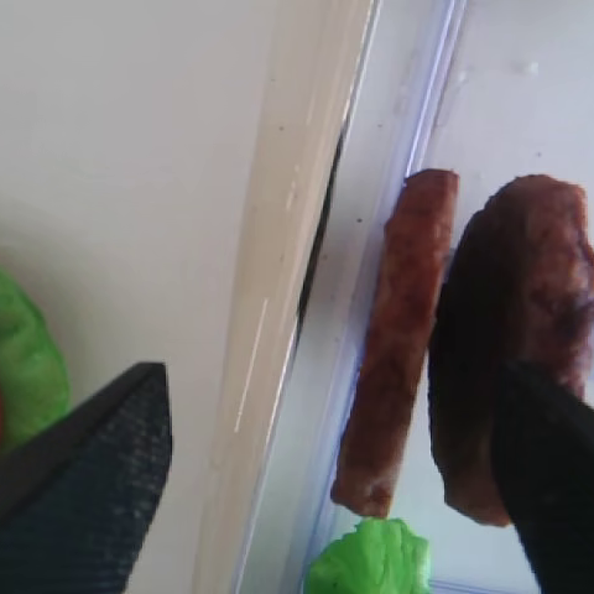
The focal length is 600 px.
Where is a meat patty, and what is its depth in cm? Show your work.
Location: (420, 225)
Edge pixels: (360, 513), (431, 169)
Apparent size = sqrt((431 - 360)^2 + (513 - 169)^2) = 351 px
True size: about 8.1 cm
Depth = focal length * true size / apparent size = 600 * 8.1 / 351 = 13.8 cm
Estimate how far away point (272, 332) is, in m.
0.21
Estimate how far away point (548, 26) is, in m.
0.20
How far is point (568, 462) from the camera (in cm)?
9.0
